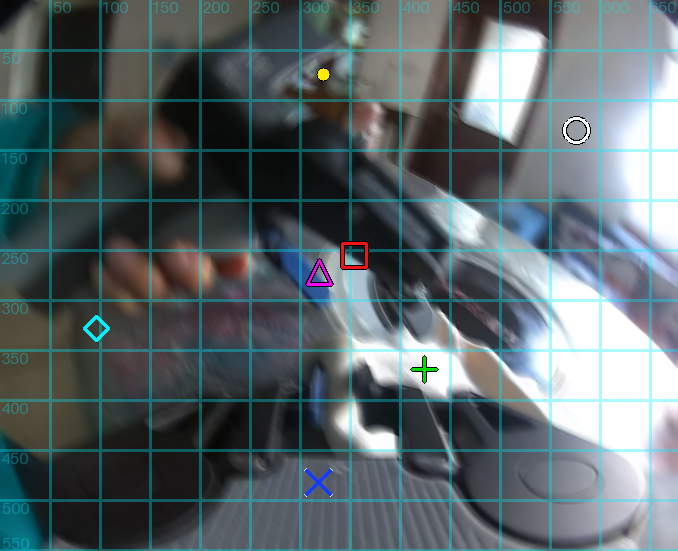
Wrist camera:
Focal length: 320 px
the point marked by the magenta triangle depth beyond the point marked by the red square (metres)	0.158
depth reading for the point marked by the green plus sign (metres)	0.189
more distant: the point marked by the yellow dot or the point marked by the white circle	point marked by the yellow dot
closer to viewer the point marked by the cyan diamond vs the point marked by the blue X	point marked by the blue X
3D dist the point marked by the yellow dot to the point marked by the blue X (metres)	3.536
